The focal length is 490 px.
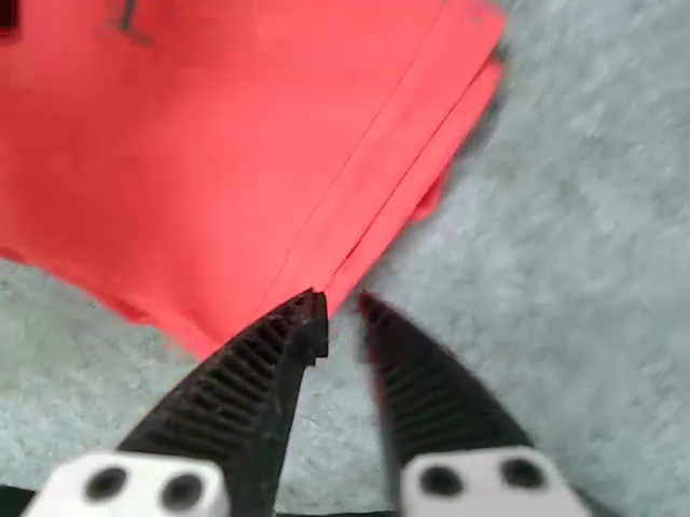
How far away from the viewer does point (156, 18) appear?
6.27 inches

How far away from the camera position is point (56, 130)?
7.12 inches

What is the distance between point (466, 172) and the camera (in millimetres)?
174

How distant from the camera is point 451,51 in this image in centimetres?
15.3

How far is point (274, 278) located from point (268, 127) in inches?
2.40

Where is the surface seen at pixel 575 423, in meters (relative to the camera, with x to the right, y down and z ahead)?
(0.110, 0.081, 0.230)

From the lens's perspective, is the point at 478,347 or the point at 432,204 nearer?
the point at 432,204

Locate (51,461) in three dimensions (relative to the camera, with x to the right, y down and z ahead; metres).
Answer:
(-0.161, 0.118, 0.274)

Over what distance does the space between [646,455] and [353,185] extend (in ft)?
0.651

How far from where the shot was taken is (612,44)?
15.1 cm

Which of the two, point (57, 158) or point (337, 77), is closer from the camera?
point (337, 77)

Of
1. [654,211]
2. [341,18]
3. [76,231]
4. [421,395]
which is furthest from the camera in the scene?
[76,231]

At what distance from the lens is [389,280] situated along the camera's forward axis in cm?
19.7

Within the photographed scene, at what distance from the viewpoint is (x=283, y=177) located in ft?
0.591

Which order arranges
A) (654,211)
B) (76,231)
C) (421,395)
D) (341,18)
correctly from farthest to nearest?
1. (76,231)
2. (654,211)
3. (341,18)
4. (421,395)

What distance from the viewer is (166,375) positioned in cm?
23.5

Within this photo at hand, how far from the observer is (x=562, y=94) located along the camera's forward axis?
0.159 metres

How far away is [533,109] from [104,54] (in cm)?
14.5

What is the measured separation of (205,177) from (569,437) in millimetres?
205

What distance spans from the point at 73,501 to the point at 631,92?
0.590 feet

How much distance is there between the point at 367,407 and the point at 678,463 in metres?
0.156

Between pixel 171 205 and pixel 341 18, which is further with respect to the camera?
pixel 171 205

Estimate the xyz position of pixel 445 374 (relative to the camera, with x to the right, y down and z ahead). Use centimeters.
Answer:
(2.1, 2.5, 9.9)
